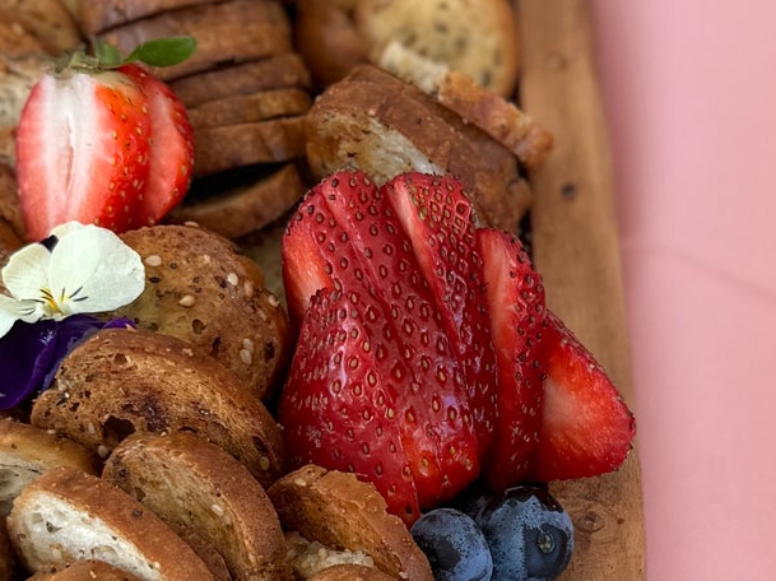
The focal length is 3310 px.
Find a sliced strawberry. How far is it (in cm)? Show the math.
Position in the image: (395, 312)
Opposite edges: (321, 180), (469, 484)
Apparent size = sqrt((469 - 321)**2 + (484 - 180)**2) = 338 px
Physical size ~ 5.4 cm
Depth = focal length * physical size / apparent size = 3310 * 5.4 / 338 = 52.9 cm
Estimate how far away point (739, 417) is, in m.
0.59
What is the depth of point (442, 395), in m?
0.52
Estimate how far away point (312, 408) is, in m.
0.52
